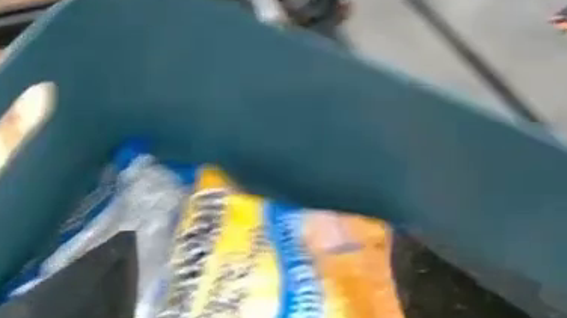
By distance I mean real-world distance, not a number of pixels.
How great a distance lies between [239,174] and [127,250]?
7.53 inches

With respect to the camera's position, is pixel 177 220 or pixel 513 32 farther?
pixel 513 32

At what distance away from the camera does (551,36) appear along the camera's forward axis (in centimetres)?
199.2

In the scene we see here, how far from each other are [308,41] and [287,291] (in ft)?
0.38

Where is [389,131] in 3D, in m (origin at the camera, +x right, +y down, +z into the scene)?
(0.050, -0.013, 0.248)

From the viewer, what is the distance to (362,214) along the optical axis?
27.9 centimetres

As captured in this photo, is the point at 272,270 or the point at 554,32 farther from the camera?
the point at 554,32

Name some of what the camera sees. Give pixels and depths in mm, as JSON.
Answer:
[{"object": "teal bin", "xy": [231, 73], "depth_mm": 243}, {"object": "blue-and-yellow Maruchan packet", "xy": [216, 299], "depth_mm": 212}]

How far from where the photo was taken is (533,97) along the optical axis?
1.77 meters

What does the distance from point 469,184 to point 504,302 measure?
18.3 centimetres

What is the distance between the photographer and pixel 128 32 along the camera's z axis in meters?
0.23

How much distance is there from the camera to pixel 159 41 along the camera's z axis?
0.23 m

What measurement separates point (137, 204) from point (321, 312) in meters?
0.11

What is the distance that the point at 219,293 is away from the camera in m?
0.21

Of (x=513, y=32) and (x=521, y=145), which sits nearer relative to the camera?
(x=521, y=145)

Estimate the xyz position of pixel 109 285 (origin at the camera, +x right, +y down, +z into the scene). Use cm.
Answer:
(-3.0, 2.2, 8.0)

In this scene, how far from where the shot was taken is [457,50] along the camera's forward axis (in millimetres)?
1824

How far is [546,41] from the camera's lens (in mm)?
1973
